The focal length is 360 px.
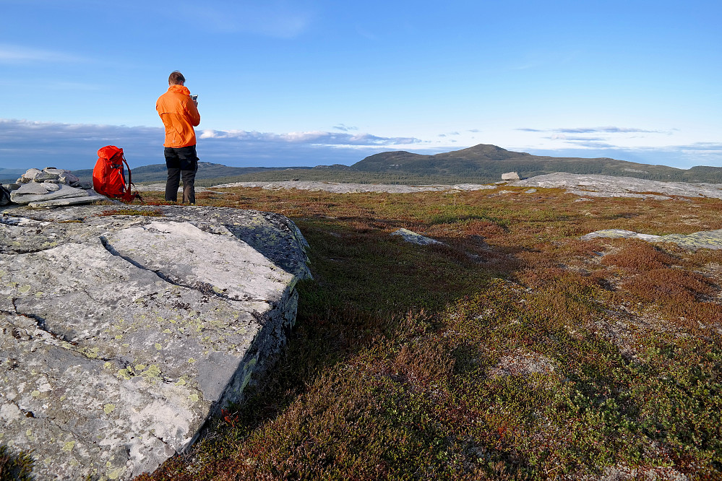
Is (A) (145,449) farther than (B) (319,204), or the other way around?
(B) (319,204)

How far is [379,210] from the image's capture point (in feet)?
113

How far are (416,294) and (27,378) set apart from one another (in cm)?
793

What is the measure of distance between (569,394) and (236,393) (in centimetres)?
570

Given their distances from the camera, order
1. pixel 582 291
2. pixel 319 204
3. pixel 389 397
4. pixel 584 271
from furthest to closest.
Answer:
pixel 319 204, pixel 584 271, pixel 582 291, pixel 389 397

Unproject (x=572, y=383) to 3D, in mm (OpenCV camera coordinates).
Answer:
(3930, 2649, 6676)

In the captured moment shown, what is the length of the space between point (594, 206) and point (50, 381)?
1749 inches

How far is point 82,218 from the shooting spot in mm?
8695

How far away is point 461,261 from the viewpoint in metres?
14.3

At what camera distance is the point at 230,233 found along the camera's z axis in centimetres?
862

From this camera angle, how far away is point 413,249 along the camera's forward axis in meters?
15.0

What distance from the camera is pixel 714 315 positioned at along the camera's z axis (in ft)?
29.8

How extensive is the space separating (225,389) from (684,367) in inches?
337

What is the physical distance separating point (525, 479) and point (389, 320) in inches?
153

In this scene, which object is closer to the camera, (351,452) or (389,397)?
(351,452)

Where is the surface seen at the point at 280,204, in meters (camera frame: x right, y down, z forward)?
(-7.19, -3.18, 31.95)

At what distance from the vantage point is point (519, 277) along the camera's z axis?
12211 millimetres

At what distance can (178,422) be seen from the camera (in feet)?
15.1

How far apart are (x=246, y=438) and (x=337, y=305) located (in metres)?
3.87

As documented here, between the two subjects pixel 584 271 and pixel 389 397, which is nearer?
pixel 389 397

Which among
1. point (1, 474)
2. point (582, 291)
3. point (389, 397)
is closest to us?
point (1, 474)

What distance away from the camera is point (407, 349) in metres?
7.17

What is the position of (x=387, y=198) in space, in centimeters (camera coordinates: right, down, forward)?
(354, -550, 4759)
